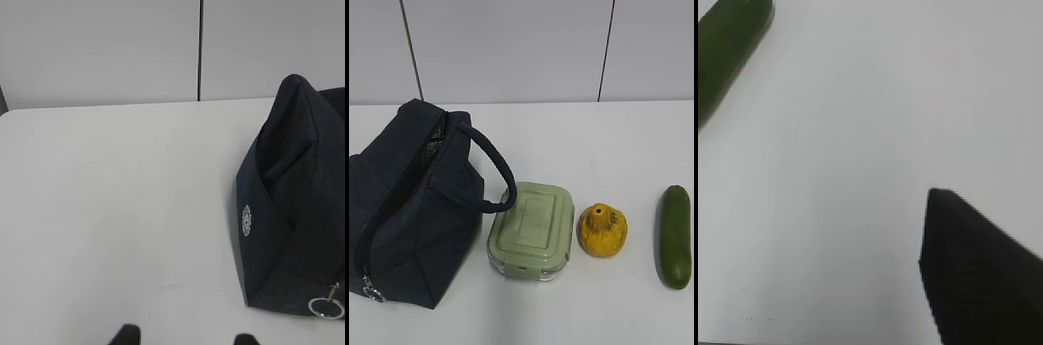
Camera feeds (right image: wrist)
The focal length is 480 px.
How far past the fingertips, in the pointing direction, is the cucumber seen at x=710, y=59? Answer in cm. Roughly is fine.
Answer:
28cm forward.
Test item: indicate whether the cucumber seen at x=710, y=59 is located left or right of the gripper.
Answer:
Left, I think.
